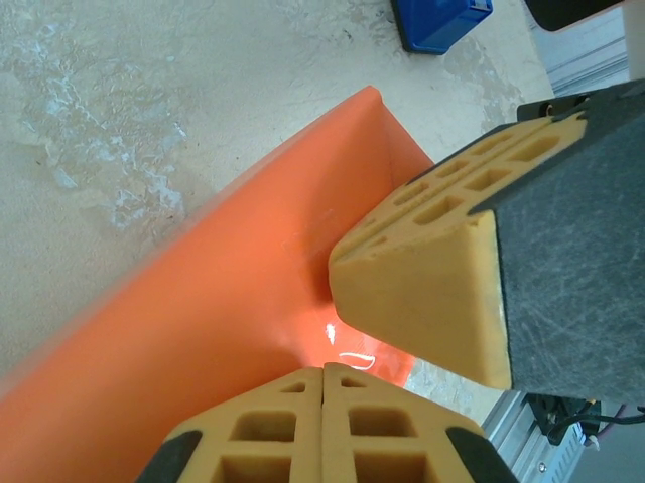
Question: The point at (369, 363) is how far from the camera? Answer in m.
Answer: 0.105

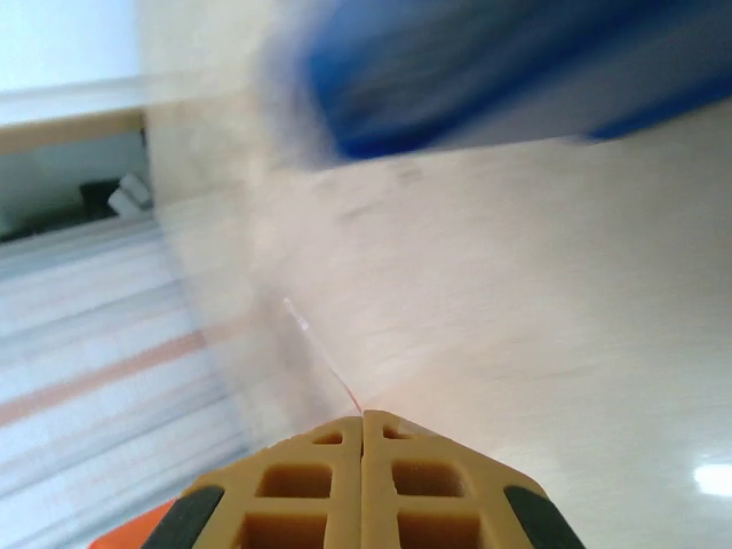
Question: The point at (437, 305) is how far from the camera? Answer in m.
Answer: 0.158

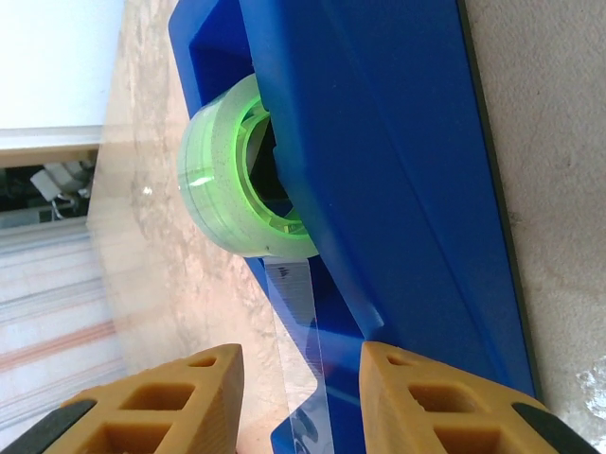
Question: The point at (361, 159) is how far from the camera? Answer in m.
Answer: 0.079

